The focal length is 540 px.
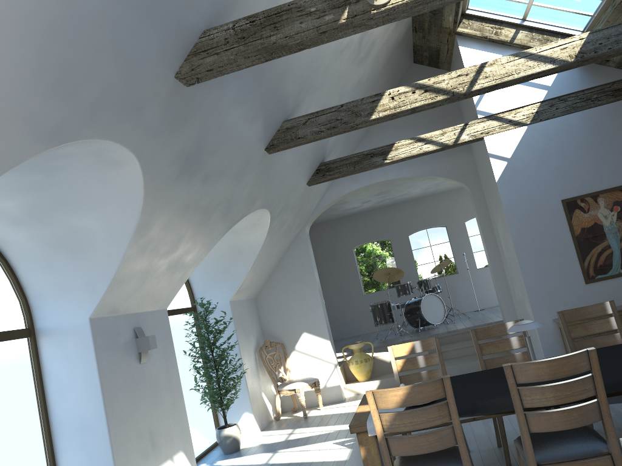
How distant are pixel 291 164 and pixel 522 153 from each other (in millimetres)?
2890

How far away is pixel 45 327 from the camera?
14.2 ft

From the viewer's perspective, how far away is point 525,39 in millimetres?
6679

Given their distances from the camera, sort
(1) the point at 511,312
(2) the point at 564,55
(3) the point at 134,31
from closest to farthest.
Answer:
(3) the point at 134,31 < (2) the point at 564,55 < (1) the point at 511,312

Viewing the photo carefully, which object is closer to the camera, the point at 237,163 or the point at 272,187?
the point at 237,163

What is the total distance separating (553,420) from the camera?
278cm

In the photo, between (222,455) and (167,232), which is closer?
(167,232)

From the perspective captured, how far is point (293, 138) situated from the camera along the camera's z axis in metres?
5.24

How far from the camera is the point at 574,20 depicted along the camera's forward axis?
634 centimetres

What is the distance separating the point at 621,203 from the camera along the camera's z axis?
252 inches

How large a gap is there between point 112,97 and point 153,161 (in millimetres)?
778

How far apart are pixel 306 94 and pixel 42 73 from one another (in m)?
3.18

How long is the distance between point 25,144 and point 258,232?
441 centimetres

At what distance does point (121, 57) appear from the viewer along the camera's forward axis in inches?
113

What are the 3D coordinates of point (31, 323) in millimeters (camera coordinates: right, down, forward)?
(-2247, 726, 4337)

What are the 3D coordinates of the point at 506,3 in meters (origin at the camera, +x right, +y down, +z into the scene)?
(2.34, -2.74, 6.43)

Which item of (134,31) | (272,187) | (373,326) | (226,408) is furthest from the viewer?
(373,326)

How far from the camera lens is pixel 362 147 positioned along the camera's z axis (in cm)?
838

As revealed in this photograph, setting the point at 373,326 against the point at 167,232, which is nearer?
the point at 167,232

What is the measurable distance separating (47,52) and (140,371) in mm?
3129

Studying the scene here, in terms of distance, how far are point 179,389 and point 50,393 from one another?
1.38m

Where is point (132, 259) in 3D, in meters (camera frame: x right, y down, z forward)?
(-1.42, 0.21, 4.30)

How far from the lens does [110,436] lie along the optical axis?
13.6 ft
